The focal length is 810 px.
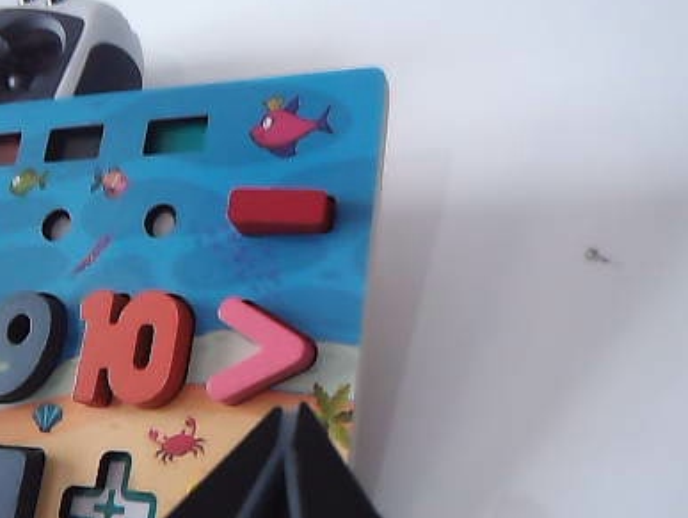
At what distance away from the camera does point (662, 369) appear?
0.814 feet

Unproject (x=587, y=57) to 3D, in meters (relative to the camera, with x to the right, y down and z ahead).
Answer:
(0.101, -0.083, 0.340)

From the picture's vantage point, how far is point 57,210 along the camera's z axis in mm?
306

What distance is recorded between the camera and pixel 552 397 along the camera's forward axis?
0.252 metres

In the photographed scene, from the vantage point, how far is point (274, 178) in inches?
10.76

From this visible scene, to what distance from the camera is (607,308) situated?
0.266 metres

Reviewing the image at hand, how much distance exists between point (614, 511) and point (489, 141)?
15.6 cm

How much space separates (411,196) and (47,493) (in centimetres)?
17.1

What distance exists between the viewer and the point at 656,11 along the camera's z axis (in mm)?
345

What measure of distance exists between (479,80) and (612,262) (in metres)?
0.113

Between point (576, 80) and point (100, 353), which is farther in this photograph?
point (576, 80)

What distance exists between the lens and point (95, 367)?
0.873ft

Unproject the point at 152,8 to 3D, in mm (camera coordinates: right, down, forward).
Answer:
(-111, -145, 473)

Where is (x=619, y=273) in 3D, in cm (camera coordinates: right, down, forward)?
(9.3, 0.5, 27.3)

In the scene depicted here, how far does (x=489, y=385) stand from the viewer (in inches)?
10.28

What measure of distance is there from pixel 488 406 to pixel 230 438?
8.2 centimetres

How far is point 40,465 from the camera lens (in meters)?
0.268

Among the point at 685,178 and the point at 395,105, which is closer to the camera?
the point at 685,178

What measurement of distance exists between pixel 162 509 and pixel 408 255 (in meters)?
0.125

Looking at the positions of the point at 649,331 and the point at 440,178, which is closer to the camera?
the point at 649,331

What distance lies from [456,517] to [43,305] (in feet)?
0.516
